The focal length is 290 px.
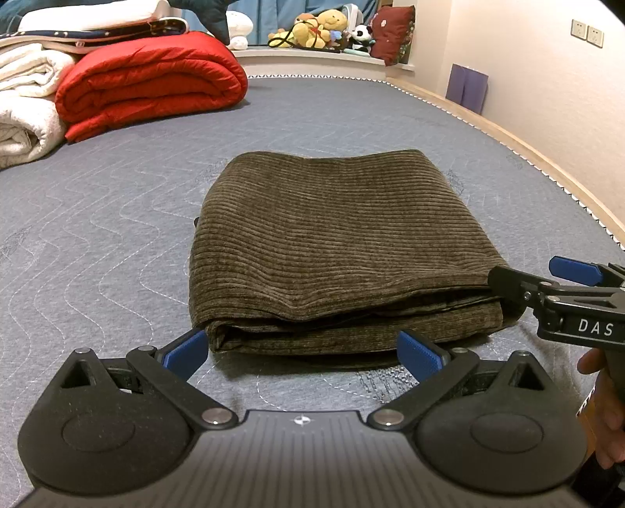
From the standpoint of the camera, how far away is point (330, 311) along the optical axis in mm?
175

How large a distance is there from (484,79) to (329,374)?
1.563 meters

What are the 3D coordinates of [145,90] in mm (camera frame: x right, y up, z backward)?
(-456, 485, -634)

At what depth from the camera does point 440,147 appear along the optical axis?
64.9 centimetres

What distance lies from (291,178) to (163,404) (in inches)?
10.89

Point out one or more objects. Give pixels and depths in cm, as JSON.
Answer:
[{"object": "red quilt", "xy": [152, 86], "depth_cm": 63.5}, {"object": "grey quilted mattress", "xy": [98, 235], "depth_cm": 31.0}, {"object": "olive-brown corduroy pants", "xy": [336, 242], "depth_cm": 24.5}]

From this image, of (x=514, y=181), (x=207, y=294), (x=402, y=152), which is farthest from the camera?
(x=514, y=181)

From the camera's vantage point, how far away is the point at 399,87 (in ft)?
4.238

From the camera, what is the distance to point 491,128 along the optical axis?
843mm

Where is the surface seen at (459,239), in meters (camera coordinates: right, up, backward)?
(0.164, 0.021, -0.275)

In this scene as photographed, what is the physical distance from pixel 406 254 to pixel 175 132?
2.005 ft

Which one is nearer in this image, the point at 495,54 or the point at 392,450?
the point at 392,450

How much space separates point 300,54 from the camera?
1188 mm

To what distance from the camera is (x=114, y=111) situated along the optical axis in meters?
0.625

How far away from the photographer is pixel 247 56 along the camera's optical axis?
44.47 inches

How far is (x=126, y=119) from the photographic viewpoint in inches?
25.45

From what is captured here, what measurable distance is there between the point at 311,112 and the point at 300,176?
543mm

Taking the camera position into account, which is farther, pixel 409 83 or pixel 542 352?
pixel 409 83
